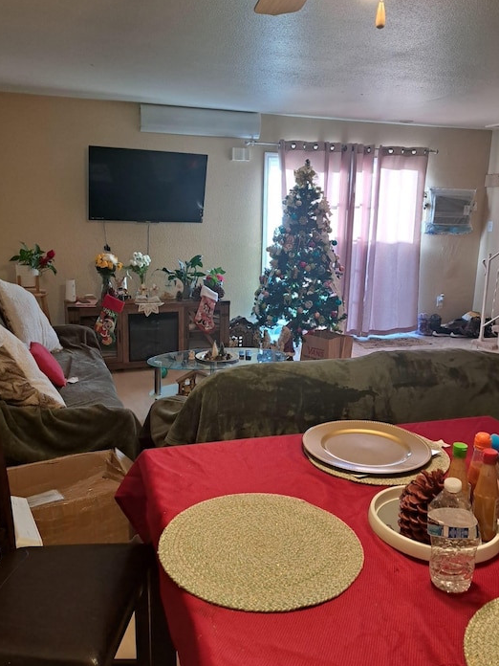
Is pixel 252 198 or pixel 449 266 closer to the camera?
pixel 252 198

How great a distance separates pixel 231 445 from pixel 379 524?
1.58ft

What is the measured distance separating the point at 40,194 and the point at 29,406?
10.4ft

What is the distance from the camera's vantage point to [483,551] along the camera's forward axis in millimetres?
901

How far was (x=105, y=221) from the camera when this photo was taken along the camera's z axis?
5.20 meters

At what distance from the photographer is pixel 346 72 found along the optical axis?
3.76m

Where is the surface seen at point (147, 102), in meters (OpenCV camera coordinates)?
(-0.93, -2.11, 5.01)

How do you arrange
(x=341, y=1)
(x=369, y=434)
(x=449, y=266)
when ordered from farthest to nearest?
1. (x=449, y=266)
2. (x=341, y=1)
3. (x=369, y=434)

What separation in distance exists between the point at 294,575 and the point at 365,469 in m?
0.39

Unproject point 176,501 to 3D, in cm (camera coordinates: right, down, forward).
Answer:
(-15, 34, 110)

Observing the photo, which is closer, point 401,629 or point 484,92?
point 401,629

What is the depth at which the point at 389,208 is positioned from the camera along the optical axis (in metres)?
6.23

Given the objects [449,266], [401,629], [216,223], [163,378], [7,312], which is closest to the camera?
[401,629]

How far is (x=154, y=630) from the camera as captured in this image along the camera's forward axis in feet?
4.26

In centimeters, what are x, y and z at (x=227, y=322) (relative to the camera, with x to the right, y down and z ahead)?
(-20, -10, 523)

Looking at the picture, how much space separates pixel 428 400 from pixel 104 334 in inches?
132

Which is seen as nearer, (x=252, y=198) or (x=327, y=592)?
(x=327, y=592)

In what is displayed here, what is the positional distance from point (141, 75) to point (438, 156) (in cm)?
391

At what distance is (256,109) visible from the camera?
5300 millimetres

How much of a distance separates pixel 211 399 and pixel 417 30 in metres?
2.32

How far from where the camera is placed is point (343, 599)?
0.82m

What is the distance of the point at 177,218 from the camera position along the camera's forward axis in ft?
17.7

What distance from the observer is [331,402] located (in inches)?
73.3
